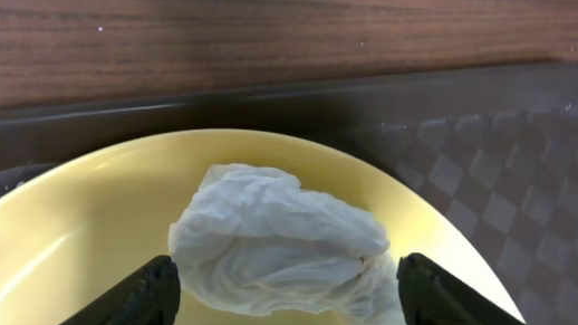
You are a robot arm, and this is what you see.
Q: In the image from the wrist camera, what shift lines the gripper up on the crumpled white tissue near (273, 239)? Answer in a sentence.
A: Translate 0.2 cm left and 0.8 cm up.
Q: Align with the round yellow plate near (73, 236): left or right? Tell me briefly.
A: From what I can see, left.
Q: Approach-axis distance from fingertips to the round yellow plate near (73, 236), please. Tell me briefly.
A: Still 1.3 cm.
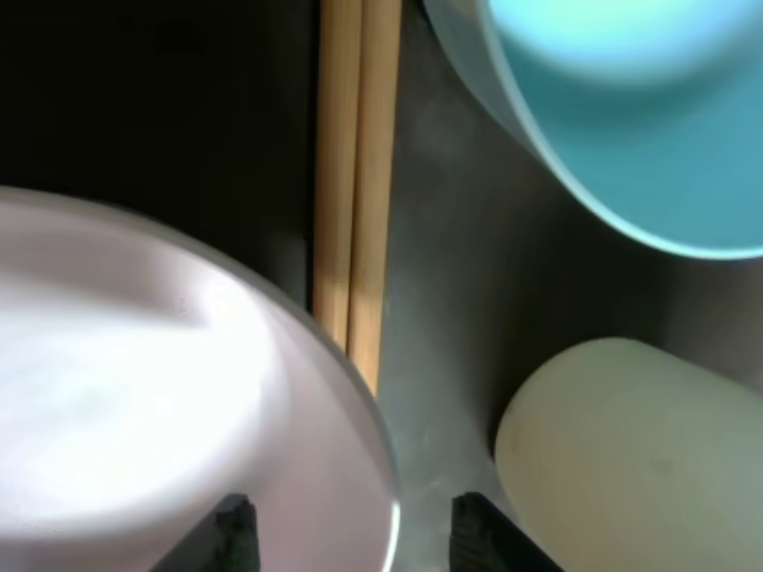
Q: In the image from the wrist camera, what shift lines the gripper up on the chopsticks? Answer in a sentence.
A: Translate 0.3 cm right and 4.6 cm up.
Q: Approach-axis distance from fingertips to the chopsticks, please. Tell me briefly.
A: Still 4.8 cm.
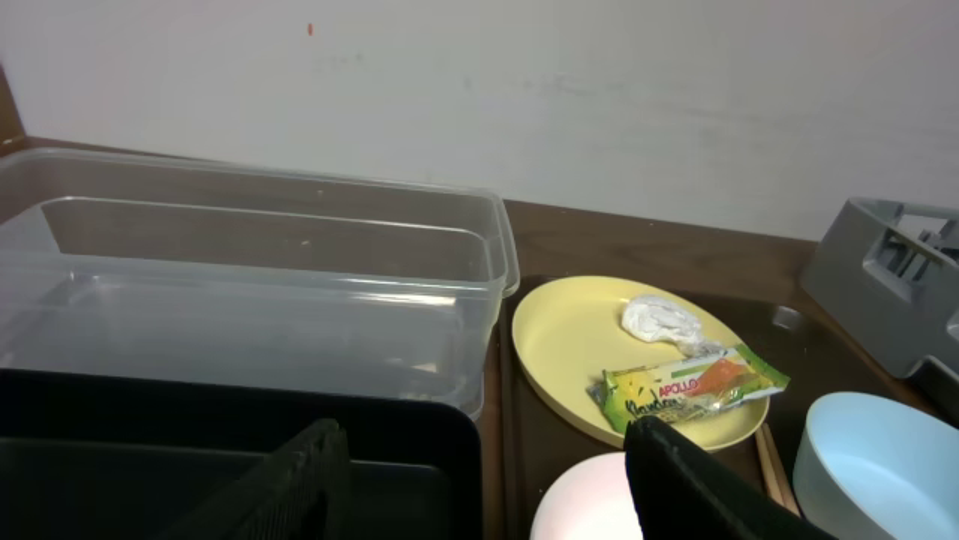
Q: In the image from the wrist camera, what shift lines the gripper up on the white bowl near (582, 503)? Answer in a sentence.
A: Translate 4.7 cm right and 12.6 cm down.
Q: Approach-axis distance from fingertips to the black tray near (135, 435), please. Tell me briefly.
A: Still 11.9 cm.
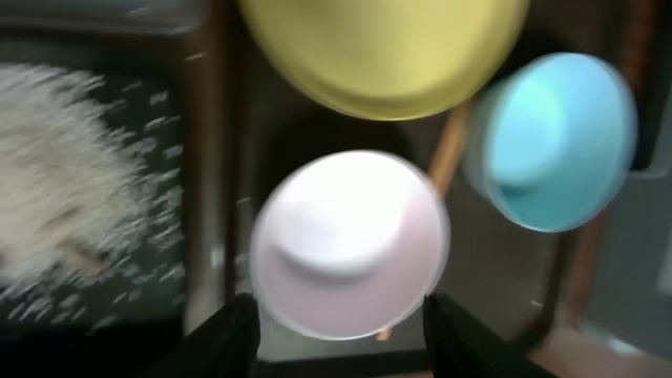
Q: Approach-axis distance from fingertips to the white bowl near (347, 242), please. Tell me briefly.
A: Still 13.6 cm.
